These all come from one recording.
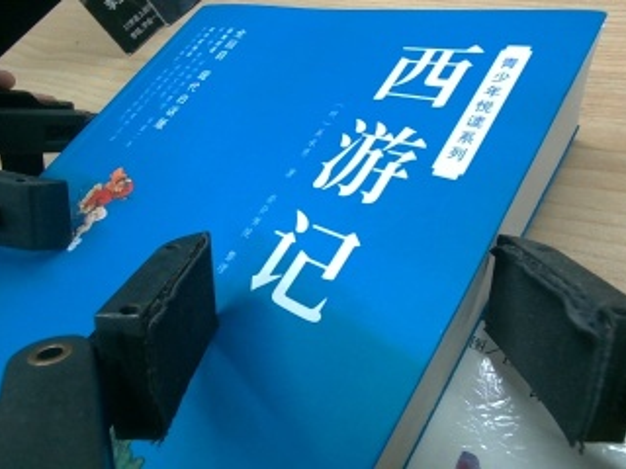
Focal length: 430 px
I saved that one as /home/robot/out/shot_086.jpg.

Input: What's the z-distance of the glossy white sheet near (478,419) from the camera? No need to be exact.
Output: Around 10 cm.
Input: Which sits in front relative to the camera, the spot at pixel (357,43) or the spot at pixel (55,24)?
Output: The spot at pixel (357,43).
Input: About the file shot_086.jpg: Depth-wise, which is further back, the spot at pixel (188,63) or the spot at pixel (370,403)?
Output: The spot at pixel (188,63).
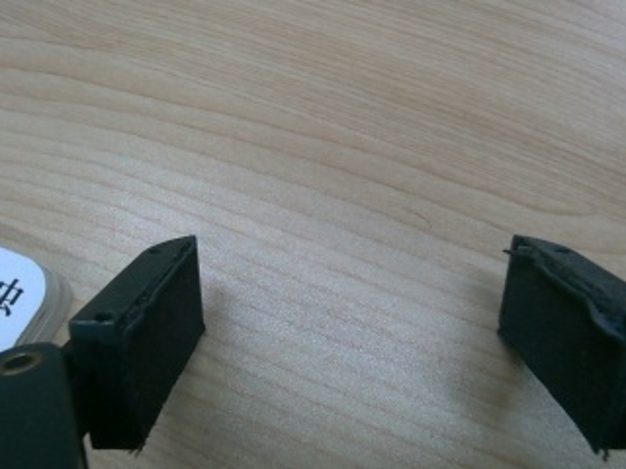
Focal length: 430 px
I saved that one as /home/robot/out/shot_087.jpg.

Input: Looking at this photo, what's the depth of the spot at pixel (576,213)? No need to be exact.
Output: Around 11 cm.
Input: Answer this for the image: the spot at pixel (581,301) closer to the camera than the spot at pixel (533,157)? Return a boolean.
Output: True
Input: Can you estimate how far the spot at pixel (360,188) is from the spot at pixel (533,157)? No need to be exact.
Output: Around 5 cm.
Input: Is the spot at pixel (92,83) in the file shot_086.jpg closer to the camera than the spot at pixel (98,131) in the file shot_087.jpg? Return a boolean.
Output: False
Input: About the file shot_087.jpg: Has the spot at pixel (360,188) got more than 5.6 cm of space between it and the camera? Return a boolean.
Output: True
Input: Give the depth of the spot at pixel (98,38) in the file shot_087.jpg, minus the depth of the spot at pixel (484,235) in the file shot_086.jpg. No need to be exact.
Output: 6 cm.
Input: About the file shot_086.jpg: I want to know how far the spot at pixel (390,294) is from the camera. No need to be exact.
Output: Around 9 cm.
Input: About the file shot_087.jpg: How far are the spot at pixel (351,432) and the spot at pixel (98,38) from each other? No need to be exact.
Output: Around 15 cm.
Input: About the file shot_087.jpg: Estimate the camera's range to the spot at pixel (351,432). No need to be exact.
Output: Around 9 cm.
